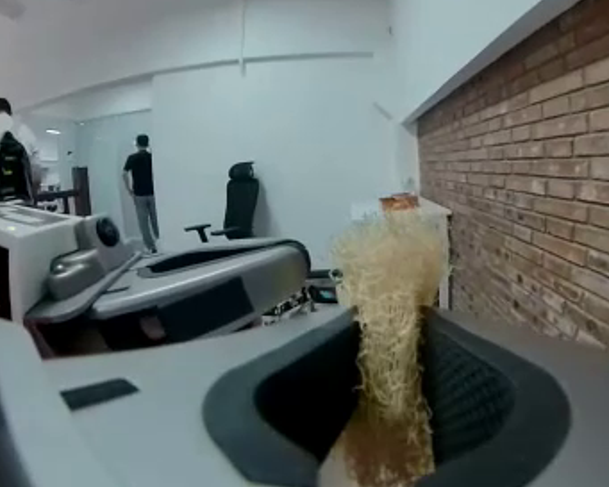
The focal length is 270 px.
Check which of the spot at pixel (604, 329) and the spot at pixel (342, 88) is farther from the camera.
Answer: spot at pixel (342, 88)
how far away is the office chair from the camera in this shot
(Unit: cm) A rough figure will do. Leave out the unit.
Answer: 242
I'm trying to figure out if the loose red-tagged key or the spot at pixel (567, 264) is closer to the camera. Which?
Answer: Not found.
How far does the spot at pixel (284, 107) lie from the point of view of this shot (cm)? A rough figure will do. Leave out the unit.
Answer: 231
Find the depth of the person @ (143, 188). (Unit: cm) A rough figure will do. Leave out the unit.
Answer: 280
